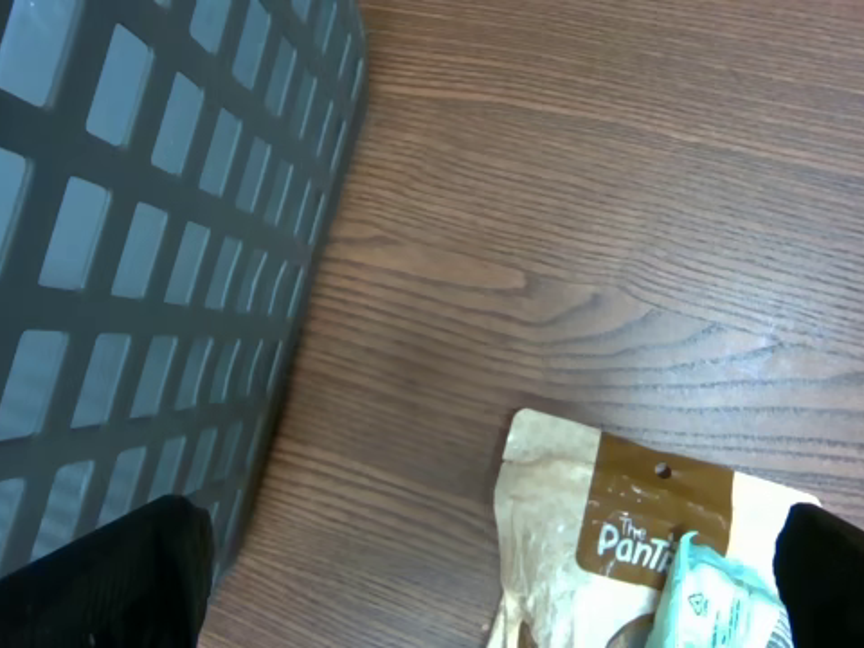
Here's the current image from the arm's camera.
In this image, the brown pouch sits on the gripper's right.
The along-axis distance from the fingertips to the brown pouch works out to 123 millimetres.
For the jaws to point directly at the brown pouch, the camera frame direction is down.
